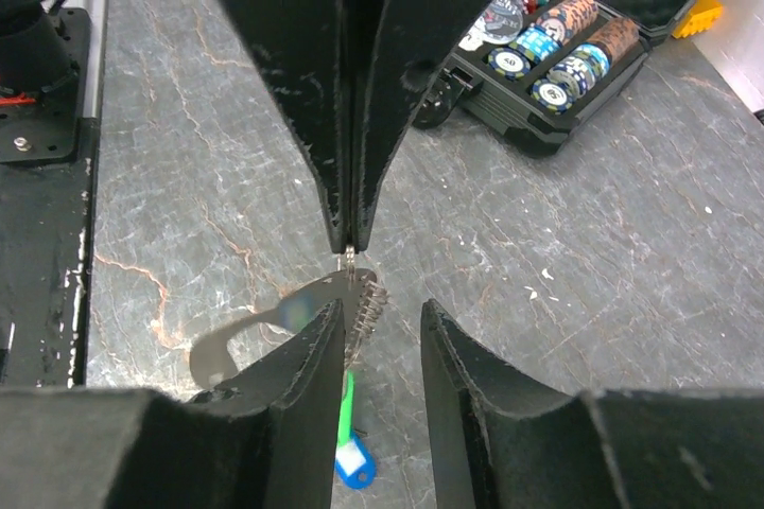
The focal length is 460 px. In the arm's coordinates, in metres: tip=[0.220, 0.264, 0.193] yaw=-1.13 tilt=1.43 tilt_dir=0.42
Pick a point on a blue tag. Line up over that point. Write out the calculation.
Blue tag: pixel (353, 463)
Spot straight below the gripper: (342, 421)
Gap right in the image ≈ 0.007 m
Gap up in the image ≈ -0.028 m
Image right, in the arm's axes = (cos(yaw), sin(yaw)) = (cos(-1.13), sin(-1.13)) = (0.427, -0.904)
Image up, in the arm's axes = (-sin(yaw), cos(yaw)) = (0.904, 0.427)
Move = gap right · image right + gap up · image up = 0.007 · (0.427, -0.904) + (-0.028) · (0.904, 0.427) = (-0.022, -0.018) m
Target = tip + move = (0.220, 0.264) + (-0.022, -0.018) = (0.198, 0.246) m
Length of the move = √((-0.022)² + (-0.018)²) = 0.028 m
Already lined up (within 0.02 m)? 0.028 ≥ 0.02, so no
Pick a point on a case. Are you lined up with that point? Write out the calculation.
Case: pixel (472, 87)
Spot straight below the gripper: (342, 421)
Gap right in the image ≈ 0.099 m
Gap up in the image ≈ 0.280 m
Image right, in the arm's axes = (cos(yaw), sin(yaw)) = (cos(-1.13), sin(-1.13)) = (0.427, -0.904)
Image up, in the arm's axes = (-sin(yaw), cos(yaw)) = (0.904, 0.427)
Move = gap right · image right + gap up · image up = 0.099 · (0.427, -0.904) + 0.280 · (0.904, 0.427) = (0.295, 0.030) m
Target = tip + move = (0.220, 0.264) + (0.295, 0.030) = (0.515, 0.294) m
Length of the move = √(0.295² + 0.030²) = 0.297 m
Lined up (within 0.02 m)? 0.297 ≥ 0.02, so no
